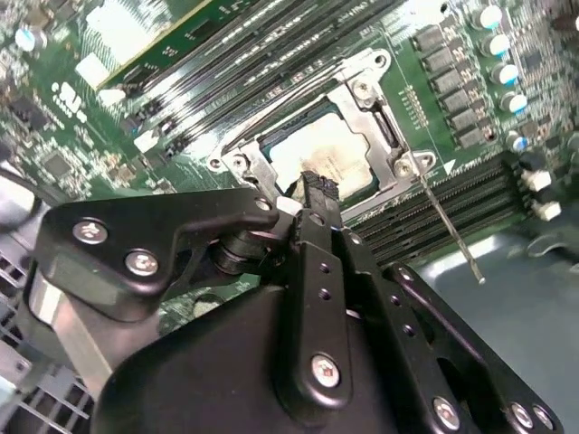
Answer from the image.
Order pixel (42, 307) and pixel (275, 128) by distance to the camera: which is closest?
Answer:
pixel (42, 307)
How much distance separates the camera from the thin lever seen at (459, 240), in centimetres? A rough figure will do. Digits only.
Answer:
20
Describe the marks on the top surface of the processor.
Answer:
The pale metal surface has uneven brownish smudges on it.
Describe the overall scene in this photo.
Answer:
A black gripper reaches over a green computer circuit board. Near its fingertips is a processor socket with a silvery metal frame, and there are long dark slots on either side of the socket. Small electronic components are scattered across the board.
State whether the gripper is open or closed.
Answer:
The gripper looks closed, with its fingertips brought together.
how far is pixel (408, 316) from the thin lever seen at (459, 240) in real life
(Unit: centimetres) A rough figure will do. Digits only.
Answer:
13
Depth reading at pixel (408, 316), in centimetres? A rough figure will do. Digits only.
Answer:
9
